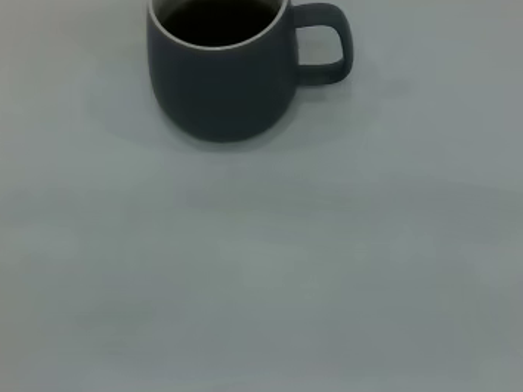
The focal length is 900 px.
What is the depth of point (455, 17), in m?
0.633
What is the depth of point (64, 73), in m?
0.612
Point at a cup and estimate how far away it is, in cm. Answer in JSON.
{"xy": [217, 80], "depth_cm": 52.2}
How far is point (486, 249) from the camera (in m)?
0.542
